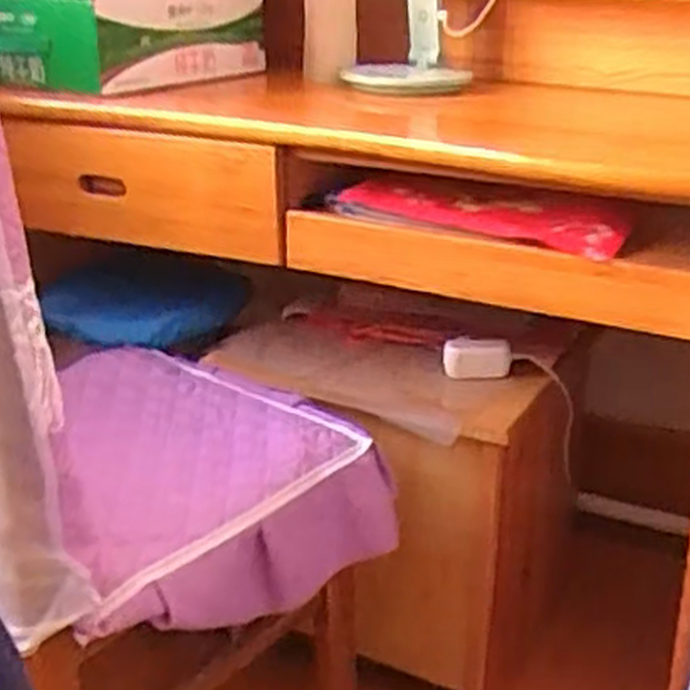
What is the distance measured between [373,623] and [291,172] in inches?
22.99

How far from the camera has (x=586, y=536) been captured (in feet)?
5.601

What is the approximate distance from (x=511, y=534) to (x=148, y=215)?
590 millimetres

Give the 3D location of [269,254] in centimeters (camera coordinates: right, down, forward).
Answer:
(-8.9, -10.8, 114.2)

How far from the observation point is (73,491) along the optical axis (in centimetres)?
75.0

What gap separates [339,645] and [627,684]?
1.745 feet

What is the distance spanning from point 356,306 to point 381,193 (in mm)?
253

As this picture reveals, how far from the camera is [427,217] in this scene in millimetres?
1045

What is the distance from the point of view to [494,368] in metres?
1.130

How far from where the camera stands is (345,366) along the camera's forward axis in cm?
115.9

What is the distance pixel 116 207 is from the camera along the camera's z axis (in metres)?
1.220

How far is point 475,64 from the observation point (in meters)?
1.350

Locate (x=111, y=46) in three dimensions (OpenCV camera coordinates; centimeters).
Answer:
(-28.7, -37.1, 119.5)

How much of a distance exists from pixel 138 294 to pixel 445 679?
0.651m

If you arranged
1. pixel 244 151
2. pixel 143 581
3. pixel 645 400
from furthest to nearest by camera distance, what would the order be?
1. pixel 645 400
2. pixel 244 151
3. pixel 143 581

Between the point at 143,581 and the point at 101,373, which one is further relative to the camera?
the point at 101,373

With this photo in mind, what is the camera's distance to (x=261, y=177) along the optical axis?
109.4cm

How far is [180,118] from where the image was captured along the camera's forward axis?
112.6cm

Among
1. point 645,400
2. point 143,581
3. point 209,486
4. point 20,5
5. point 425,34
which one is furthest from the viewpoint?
point 645,400

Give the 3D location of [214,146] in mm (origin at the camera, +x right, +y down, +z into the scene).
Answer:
(-149, -228, 1102)

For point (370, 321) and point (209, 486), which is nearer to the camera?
point (209, 486)

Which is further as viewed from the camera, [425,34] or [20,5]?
[425,34]

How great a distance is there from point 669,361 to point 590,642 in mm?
481
